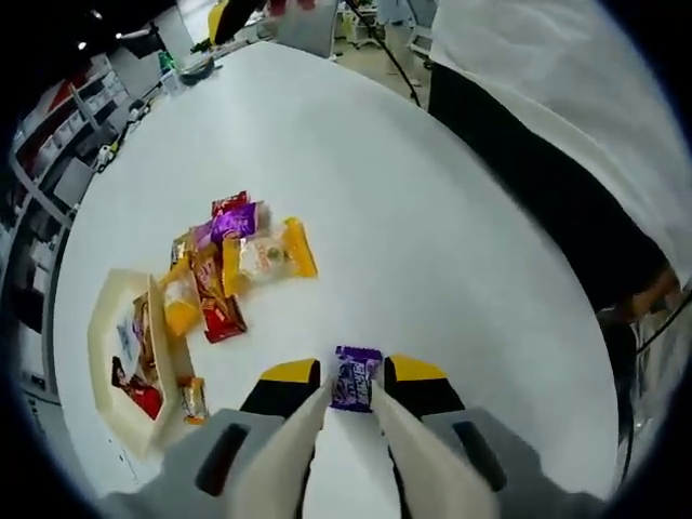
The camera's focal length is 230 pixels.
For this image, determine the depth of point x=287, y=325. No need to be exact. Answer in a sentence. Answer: In this image, the depth of point x=287, y=325 is roughly 6 inches.
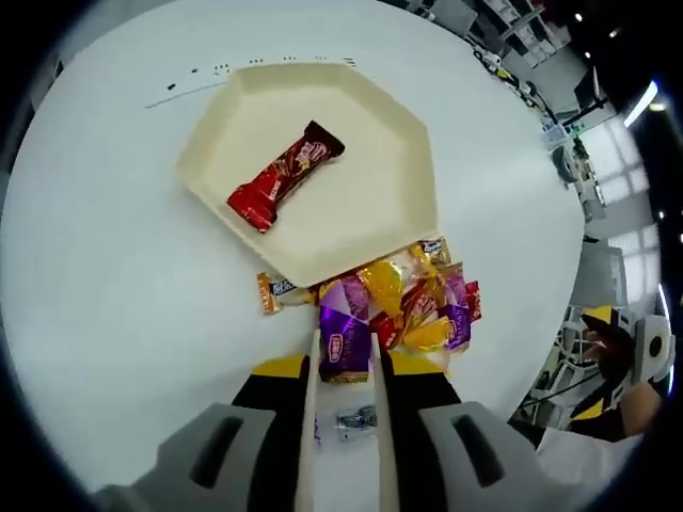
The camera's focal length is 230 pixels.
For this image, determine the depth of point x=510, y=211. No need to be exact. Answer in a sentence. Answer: In this image, the depth of point x=510, y=211 is roughly 11 inches.
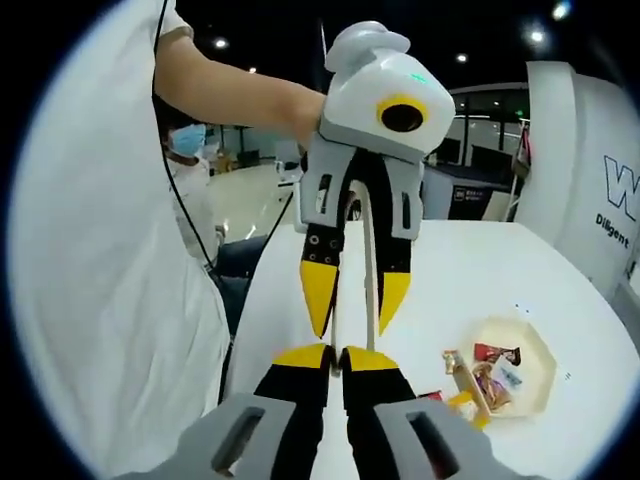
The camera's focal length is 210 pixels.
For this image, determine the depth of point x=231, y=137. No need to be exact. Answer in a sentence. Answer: In this image, the depth of point x=231, y=137 is roughly 176 inches.
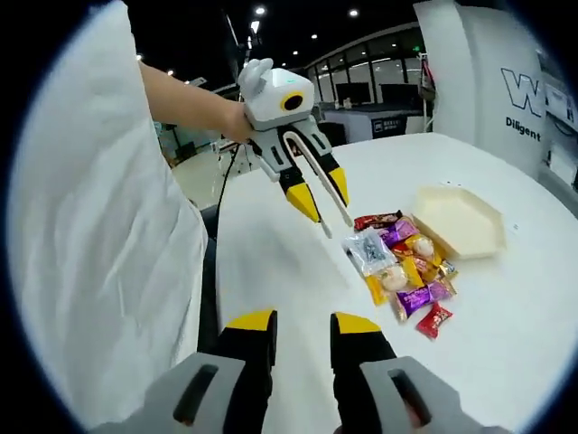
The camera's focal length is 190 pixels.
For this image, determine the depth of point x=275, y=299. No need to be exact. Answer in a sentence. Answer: In this image, the depth of point x=275, y=299 is roughly 10 inches.
